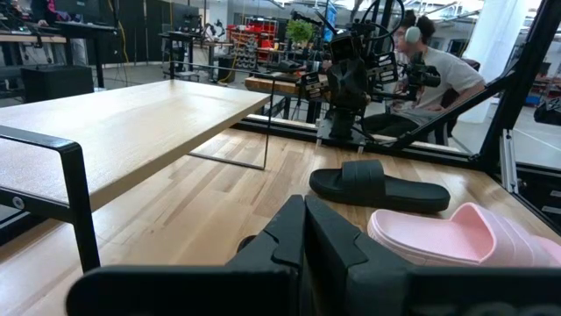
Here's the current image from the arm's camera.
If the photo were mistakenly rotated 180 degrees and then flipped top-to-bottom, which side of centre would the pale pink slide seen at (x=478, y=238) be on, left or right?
left
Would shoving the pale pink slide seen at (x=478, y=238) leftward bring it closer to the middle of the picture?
yes
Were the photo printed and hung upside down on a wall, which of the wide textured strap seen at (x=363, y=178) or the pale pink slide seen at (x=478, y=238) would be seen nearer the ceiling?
the pale pink slide
